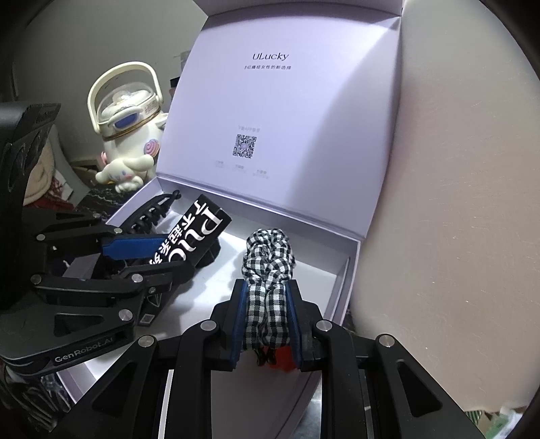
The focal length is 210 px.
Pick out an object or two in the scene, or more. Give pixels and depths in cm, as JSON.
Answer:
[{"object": "black-and-white gingham scrunchie", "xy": [268, 257], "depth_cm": 12.7}, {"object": "lid", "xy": [287, 118], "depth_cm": 14.4}]

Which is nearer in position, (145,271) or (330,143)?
(145,271)

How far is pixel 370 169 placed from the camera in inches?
5.08

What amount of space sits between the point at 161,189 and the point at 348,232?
206 millimetres

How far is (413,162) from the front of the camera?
0.297 ft

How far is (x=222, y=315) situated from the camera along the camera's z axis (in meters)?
0.087

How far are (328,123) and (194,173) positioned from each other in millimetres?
129

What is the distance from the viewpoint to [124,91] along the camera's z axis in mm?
156

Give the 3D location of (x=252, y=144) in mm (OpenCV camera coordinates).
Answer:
(-11, -70, 159)

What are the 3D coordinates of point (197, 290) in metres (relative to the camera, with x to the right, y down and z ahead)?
(-0.063, 0.055, 0.180)

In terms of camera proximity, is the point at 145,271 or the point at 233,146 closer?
the point at 145,271

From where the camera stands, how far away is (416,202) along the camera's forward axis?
0.092 m

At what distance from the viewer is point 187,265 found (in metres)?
0.133

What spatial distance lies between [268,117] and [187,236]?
0.111 meters

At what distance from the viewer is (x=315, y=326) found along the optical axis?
77mm

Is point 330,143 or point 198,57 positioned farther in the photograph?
point 198,57

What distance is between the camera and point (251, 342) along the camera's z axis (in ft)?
0.312

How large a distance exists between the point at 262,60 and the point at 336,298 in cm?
21.0
